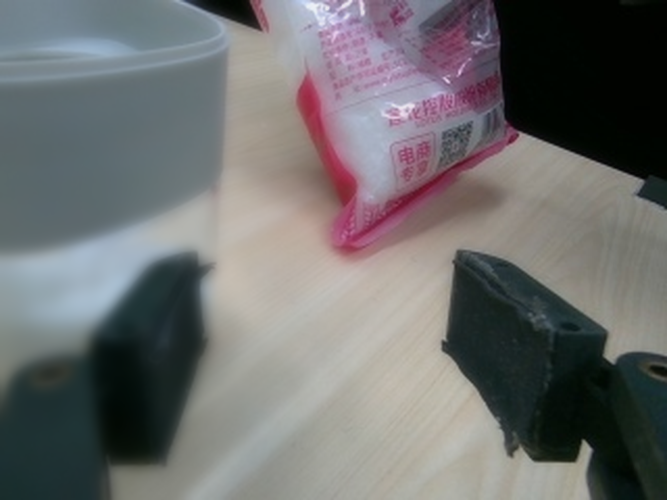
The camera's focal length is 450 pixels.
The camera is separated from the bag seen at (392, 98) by 23.1 cm.
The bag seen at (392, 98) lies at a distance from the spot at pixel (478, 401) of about 14.7 cm.
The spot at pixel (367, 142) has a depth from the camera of 22.7 cm.
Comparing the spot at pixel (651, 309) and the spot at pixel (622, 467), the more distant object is the spot at pixel (651, 309).
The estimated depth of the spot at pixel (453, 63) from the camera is 23.9 cm.
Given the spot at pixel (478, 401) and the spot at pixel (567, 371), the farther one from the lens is the spot at pixel (478, 401).
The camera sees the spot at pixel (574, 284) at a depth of 24.1 cm.
